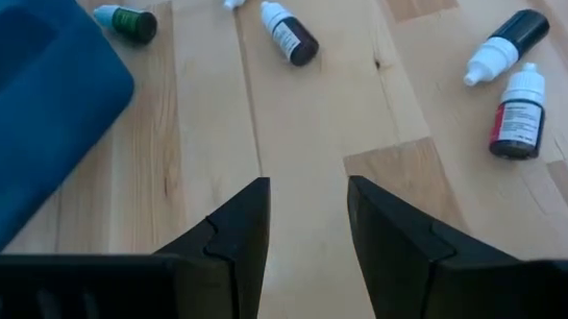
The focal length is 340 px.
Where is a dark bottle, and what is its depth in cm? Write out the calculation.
Pixel: (130, 22)
Opposite edges: (122, 35), (128, 8)
Size in the image = sqrt((128 - 122)^2 + (35 - 8)^2) = 28 px
True size ≈ 1.8 cm
Distance from the camera = focal length * true size / size in the image = 340 * 1.8 / 28 = 21.9 cm
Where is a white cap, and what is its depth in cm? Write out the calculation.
Pixel: (497, 54)
Opposite edges: (478, 50), (498, 74)
Size in the image = sqrt((498 - 478)^2 + (74 - 50)^2) = 31 px
True size ≈ 1.5 cm
Distance from the camera = focal length * true size / size in the image = 340 * 1.5 / 31 = 16.5 cm
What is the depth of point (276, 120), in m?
0.19
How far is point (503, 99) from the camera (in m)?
0.16
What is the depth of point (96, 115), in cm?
19.5
